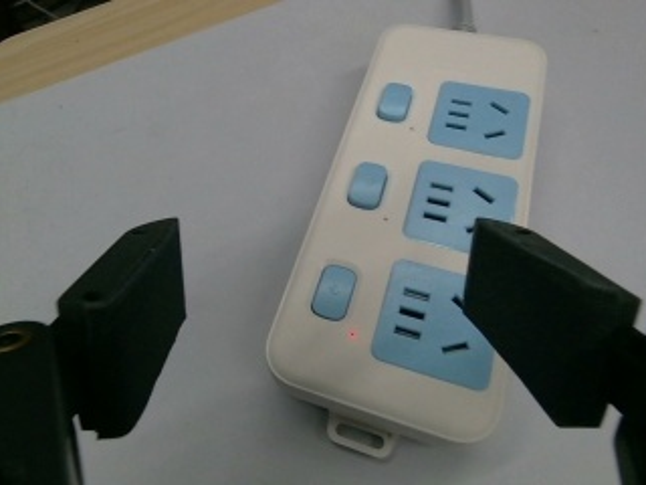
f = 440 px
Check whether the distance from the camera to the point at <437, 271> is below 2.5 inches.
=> No.
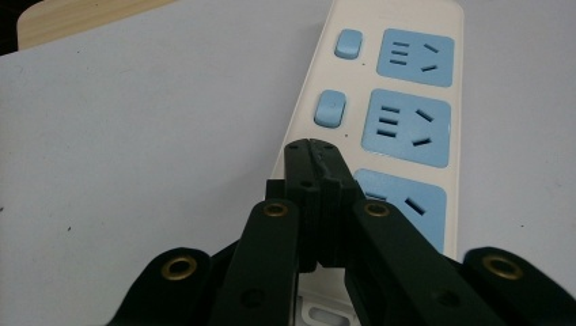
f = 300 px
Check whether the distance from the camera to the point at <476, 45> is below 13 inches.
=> Yes.
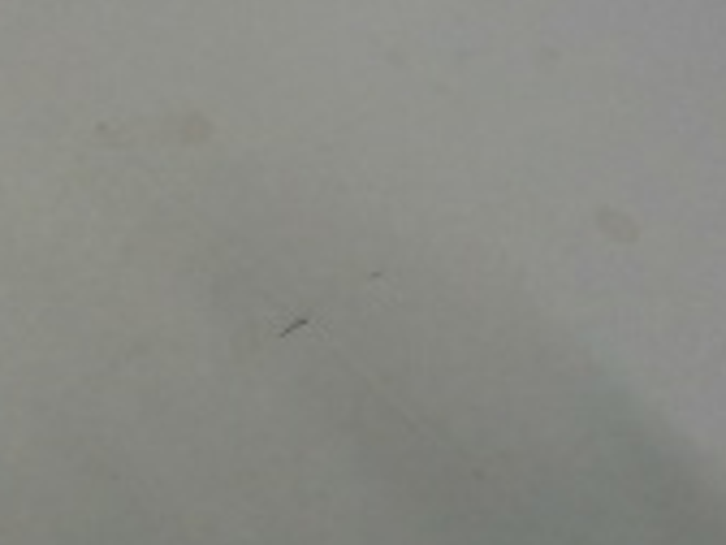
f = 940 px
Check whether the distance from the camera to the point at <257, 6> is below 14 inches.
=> Yes.
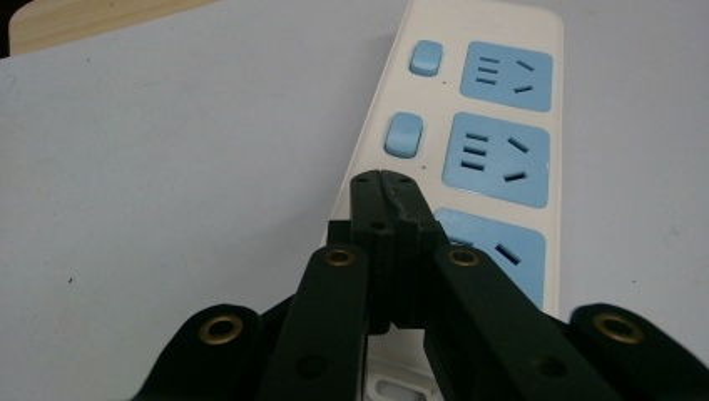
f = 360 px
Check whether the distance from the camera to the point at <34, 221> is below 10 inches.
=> Yes.
